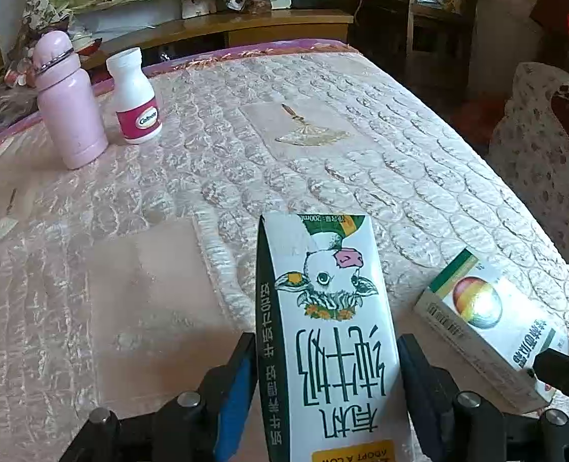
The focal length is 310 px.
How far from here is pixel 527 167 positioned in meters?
0.693

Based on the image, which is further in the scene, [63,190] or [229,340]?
[63,190]

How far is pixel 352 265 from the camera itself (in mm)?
112

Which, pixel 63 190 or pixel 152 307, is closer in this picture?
pixel 152 307

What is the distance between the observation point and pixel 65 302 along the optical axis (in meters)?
0.194

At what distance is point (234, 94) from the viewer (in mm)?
398

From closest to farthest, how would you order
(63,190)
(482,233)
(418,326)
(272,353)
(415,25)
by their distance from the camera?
(272,353) < (418,326) < (482,233) < (63,190) < (415,25)

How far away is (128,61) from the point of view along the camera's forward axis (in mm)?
265

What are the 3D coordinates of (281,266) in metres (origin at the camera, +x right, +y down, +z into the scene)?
(-0.001, 0.013, 0.110)

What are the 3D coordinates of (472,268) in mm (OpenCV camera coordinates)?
(114, 21, 162)

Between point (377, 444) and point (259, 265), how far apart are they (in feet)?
0.248

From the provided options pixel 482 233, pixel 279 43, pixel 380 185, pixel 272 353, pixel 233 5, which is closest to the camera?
pixel 272 353

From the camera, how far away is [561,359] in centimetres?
9.6

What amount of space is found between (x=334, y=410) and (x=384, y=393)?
1.8 cm

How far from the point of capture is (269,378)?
0.093 meters

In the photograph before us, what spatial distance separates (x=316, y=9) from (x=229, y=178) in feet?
4.630

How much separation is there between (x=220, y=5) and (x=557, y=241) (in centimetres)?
164.9

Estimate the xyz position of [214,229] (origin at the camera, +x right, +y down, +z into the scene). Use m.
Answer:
(-0.053, -0.002, 0.233)

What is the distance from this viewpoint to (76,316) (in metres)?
0.186

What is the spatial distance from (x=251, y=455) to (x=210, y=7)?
1.667 meters

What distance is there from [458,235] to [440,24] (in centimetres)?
138.7

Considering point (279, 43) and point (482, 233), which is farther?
point (279, 43)

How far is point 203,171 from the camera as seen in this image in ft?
0.923
